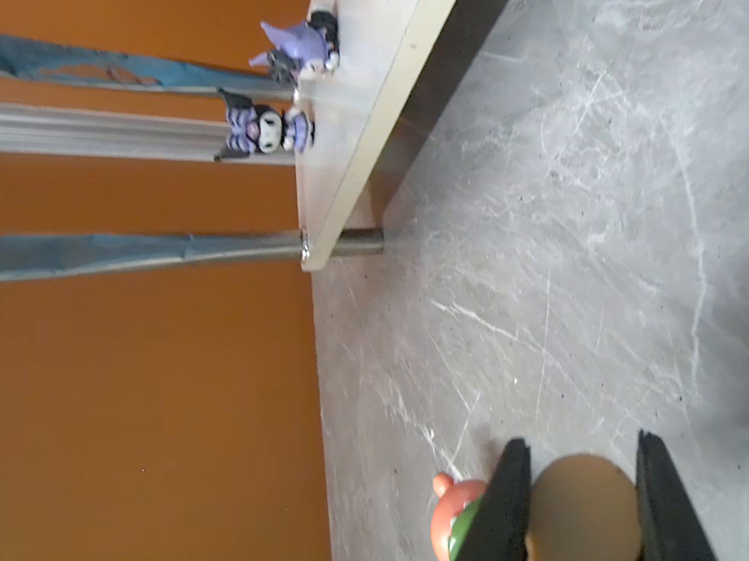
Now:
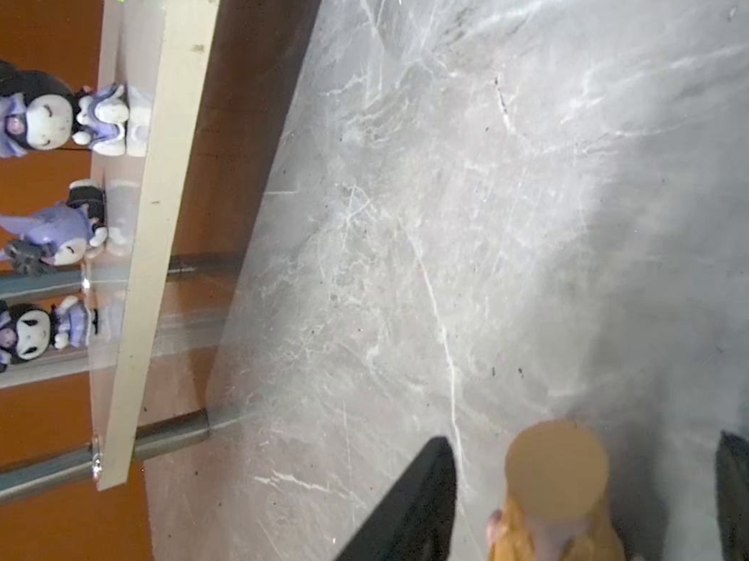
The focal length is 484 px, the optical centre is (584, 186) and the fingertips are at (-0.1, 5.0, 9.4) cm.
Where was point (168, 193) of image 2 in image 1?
[424, 40]
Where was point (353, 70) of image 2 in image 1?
out of view
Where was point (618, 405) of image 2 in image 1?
out of view
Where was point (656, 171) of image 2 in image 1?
out of view
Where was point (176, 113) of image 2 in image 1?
out of view
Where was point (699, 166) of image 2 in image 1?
out of view
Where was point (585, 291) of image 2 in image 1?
out of view
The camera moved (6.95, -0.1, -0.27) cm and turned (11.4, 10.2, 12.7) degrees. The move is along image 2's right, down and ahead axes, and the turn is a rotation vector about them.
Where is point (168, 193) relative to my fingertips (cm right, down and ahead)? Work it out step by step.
In image 1: (424, 40)
Lens distortion: small
Corrected for the turn = (424, 40) rotated by (-11.4, -10.2, -12.7) degrees = (309, 182)
Disparity in x = 309 - 168 = 141 px
Pixels from centre = 309 - 584 = -275 px
Depth = (focal length · move right - pixels from centre · move ahead) / disparity = (484 · 6.95 - (-275) · (-0.27)) / 141 = (3363.8 - 74.25) / 141 = 3289.55 / 141 = 23.3 cm
Right of the camera = (x - centre x) · depth / focal length = (168 - 584) · 23.3 / 484 = -20.0 cm
Down from the camera = (y - centre y) · depth / focal length = (193 - 186) · 23.3 / 484 = 0.3 cm
From the fingertips = (right, down, depth) - fingertips = (-20.0, 0.3, 23.3) - (-0.1, 5.0, 9.4) = (-19.9, -4.7, 13.9) cm
If I closed now, would that point be between the fingertips? no
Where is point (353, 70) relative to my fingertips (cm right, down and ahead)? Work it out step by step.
In image 1: out of view, so can't triangulate
Depth ≈ 22.3 cm
Right of the camera ≈ -10.6 cm
Down from the camera ≈ -5.0 cm
From the fingertips = (right, down, depth) - fingertips = (-10.6, -5.0, 22.3) - (-0.1, 5.0, 9.4) = (-10.5, -10.0, 12.9) cm
If I closed now, would that point be between the fingertips? no
